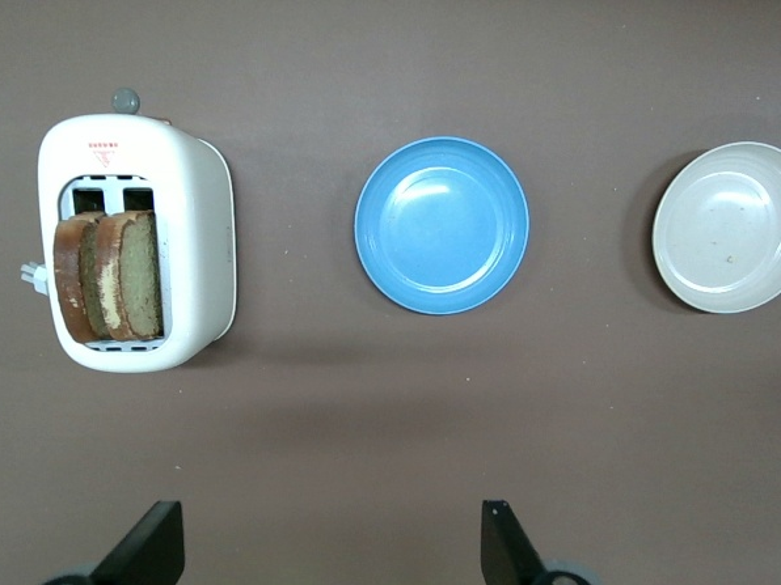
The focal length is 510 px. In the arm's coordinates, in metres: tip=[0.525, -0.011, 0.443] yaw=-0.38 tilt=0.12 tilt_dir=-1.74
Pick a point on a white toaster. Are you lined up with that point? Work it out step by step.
White toaster: at (109, 162)
Where the gripper would land: (347, 293)
Gap right in the picture ≈ -0.191 m
Gap up in the picture ≈ 0.140 m
Picture right, in the arm's axes = (cos(yaw), sin(yaw)) = (cos(-0.38), sin(-0.38)) = (0.929, -0.371)
Picture up, in the arm's axes = (-sin(yaw), cos(yaw)) = (0.371, 0.929)
Move = gap right × picture right + gap up × picture up = -0.191 × (0.929, -0.371) + 0.140 × (0.371, 0.929) = (-0.125, 0.201) m
Goal = tip + move = (0.525, -0.011) + (-0.125, 0.201) = (0.400, 0.190) m
Distance to move = √((-0.125)² + 0.201²) = 0.237 m
Lined up (within 0.02 m)? 0.237 ≥ 0.02, so no
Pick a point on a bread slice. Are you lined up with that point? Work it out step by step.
Bread slice: at (127, 238)
Where the gripper would land: (347, 293)
Gap right in the picture ≈ -0.166 m
Gap up in the picture ≈ 0.080 m
Picture right, in the arm's axes = (cos(yaw), sin(yaw)) = (cos(-0.38), sin(-0.38)) = (0.929, -0.371)
Picture up, in the arm's axes = (-sin(yaw), cos(yaw)) = (0.371, 0.929)
Move = gap right × picture right + gap up × picture up = -0.166 × (0.929, -0.371) + 0.080 × (0.371, 0.929) = (-0.125, 0.136) m
Goal = tip + move = (0.525, -0.011) + (-0.125, 0.136) = (0.400, 0.125) m
Distance to move = √((-0.125)² + 0.136²) = 0.185 m
Lined up (within 0.02 m)? 0.185 ≥ 0.02, so no
